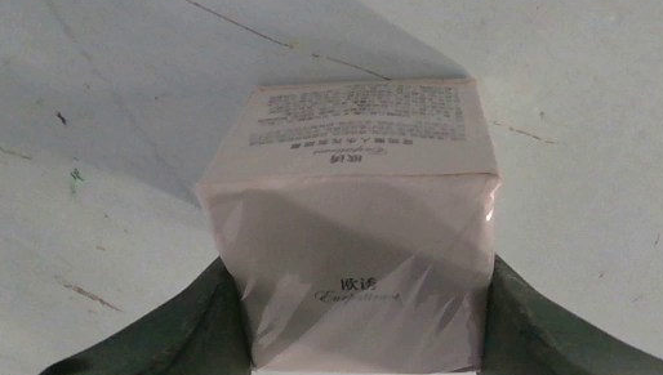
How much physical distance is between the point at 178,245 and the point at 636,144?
138 millimetres

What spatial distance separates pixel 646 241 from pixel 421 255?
9.1cm

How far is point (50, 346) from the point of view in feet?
0.707

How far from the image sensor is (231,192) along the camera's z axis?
10.8 cm

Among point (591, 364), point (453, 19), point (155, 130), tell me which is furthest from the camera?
point (155, 130)

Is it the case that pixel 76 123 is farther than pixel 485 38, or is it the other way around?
pixel 76 123

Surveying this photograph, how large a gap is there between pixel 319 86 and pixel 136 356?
83mm

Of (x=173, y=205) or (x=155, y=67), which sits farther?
(x=173, y=205)

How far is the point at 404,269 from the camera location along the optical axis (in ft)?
0.365

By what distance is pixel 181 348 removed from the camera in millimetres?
83

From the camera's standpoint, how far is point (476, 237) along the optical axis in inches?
4.18

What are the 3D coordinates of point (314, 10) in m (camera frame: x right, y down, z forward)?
(-0.004, -0.042, 0.134)

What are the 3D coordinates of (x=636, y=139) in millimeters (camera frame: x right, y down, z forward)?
(81, -13, 141)

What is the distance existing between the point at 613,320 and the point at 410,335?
0.097m

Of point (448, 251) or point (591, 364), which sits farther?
point (448, 251)

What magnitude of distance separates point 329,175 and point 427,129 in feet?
0.086

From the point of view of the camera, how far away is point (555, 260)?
0.166 meters

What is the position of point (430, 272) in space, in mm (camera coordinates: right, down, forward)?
(20, 17, 111)

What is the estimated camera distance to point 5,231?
0.185 m

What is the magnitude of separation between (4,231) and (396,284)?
0.455ft

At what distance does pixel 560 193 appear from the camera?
0.501 ft

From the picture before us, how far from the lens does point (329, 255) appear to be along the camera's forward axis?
112 millimetres

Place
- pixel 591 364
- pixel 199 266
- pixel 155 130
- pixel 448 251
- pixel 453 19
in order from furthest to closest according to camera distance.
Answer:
1. pixel 199 266
2. pixel 155 130
3. pixel 453 19
4. pixel 448 251
5. pixel 591 364
